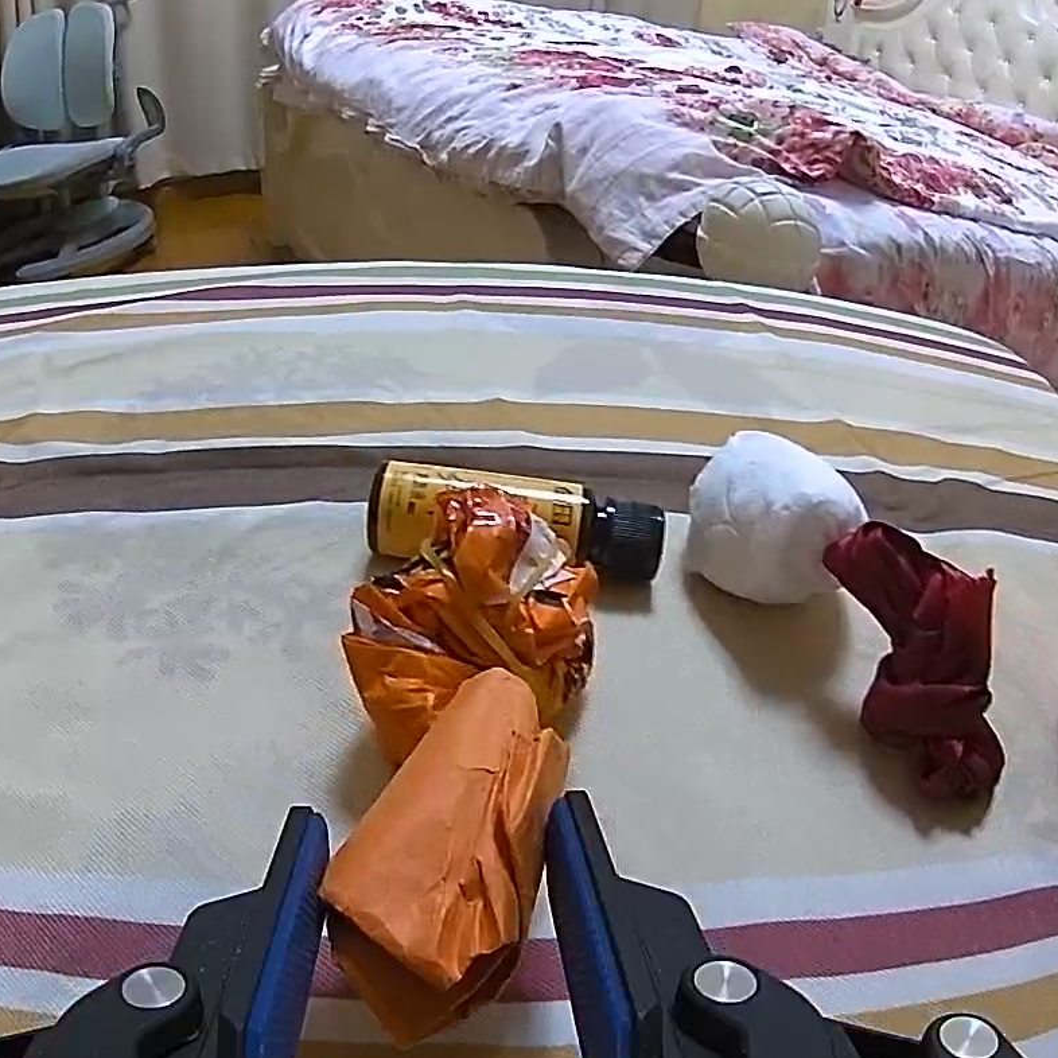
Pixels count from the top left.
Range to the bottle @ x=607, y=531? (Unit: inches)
7.5 in
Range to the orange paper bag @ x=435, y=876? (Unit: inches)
4.1 in
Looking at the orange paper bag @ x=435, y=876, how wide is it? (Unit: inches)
1.1 in
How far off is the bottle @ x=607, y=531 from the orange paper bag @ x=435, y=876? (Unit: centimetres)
11.0 cm
